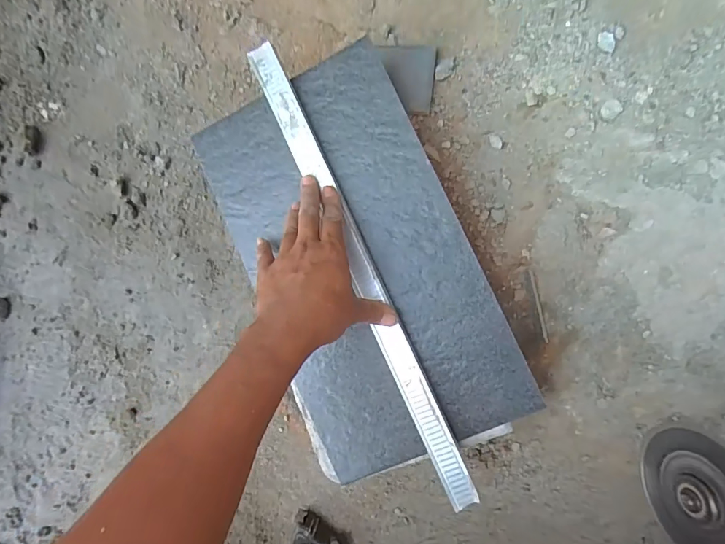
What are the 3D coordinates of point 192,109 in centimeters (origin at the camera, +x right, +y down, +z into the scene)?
(-22.7, -21.6, 57.0)

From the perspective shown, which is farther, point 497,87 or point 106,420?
point 106,420

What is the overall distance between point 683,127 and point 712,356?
0.758ft

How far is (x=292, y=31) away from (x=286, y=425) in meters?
0.489

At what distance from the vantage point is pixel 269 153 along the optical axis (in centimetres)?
44.7

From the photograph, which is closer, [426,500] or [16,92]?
[426,500]

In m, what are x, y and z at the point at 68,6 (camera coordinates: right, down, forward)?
(-0.411, -0.371, 0.599)

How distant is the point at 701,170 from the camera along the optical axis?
0.416 meters

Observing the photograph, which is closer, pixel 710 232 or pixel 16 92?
pixel 710 232

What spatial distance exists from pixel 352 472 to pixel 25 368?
523 mm

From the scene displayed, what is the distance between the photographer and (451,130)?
486 mm

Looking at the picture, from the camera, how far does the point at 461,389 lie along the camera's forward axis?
0.412 metres

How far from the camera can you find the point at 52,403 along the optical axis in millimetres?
617

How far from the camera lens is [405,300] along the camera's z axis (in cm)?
42.0

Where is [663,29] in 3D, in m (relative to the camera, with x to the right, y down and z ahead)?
(0.296, -0.239, 0.421)

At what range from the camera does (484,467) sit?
0.498 meters

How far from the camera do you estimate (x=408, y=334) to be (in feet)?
1.373

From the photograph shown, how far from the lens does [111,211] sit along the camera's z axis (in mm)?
597

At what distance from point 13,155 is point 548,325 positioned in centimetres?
77.2

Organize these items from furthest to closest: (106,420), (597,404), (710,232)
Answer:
1. (106,420)
2. (597,404)
3. (710,232)

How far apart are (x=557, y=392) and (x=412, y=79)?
1.266ft

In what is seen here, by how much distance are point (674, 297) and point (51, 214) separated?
79.1 centimetres

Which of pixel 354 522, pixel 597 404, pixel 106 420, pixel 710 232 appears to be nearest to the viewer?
pixel 710 232
